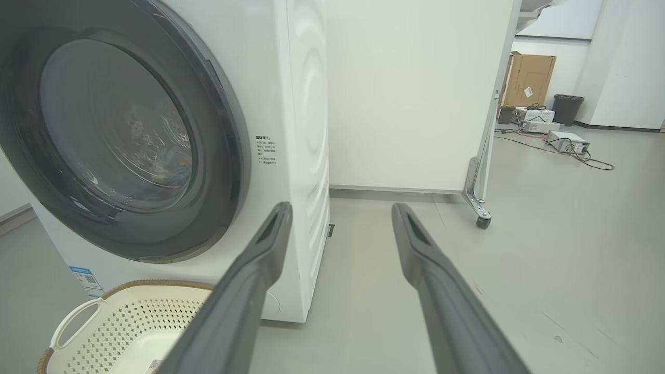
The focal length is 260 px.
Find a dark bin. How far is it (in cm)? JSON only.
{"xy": [566, 108], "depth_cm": 235.7}
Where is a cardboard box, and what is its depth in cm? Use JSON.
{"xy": [529, 80], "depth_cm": 239.5}
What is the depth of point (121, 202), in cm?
43.1
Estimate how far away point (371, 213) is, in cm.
100.5
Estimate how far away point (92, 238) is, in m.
0.43
